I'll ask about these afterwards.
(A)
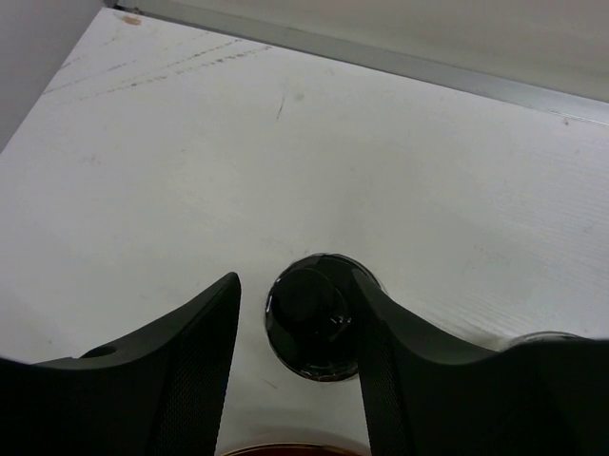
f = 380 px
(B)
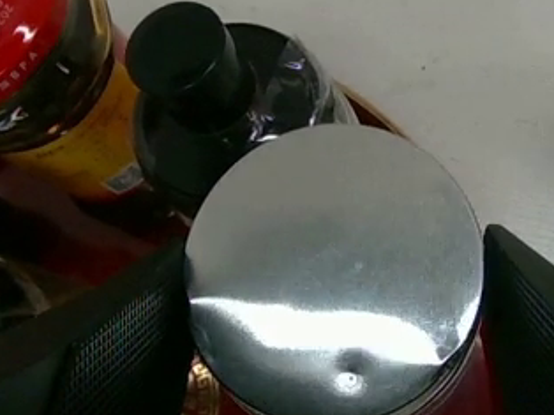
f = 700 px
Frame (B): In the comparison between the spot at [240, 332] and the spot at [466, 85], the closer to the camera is the spot at [240, 332].
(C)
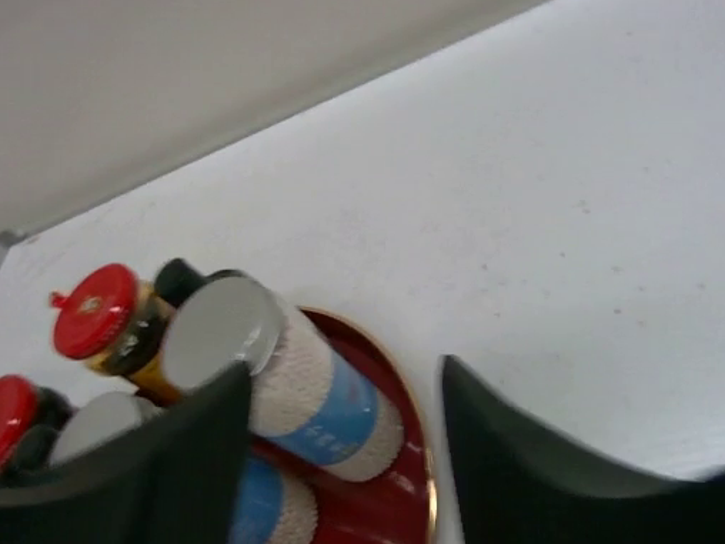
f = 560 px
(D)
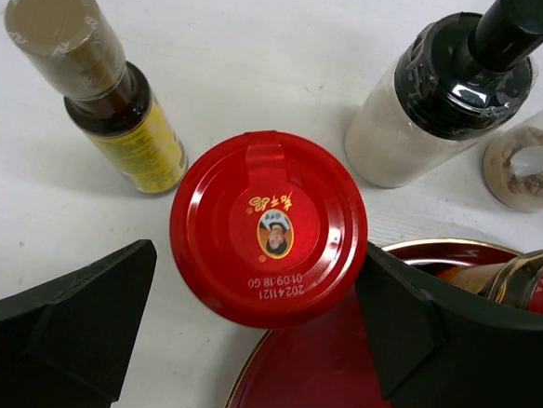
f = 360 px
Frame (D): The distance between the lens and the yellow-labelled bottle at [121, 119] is 5.9 inches.
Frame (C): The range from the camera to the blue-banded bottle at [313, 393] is 10.6 inches.
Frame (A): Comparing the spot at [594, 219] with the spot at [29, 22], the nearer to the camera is the spot at [594, 219].
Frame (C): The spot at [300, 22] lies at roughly 22.5 inches from the camera.
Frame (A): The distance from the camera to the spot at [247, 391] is 10.7 inches.
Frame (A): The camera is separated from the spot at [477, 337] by 9.8 inches.
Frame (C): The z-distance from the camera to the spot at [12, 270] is 30.3 inches.
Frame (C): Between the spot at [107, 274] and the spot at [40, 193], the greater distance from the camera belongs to the spot at [40, 193].
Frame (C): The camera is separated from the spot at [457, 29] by 22.2 inches.
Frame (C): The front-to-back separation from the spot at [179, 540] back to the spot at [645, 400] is 7.9 inches.
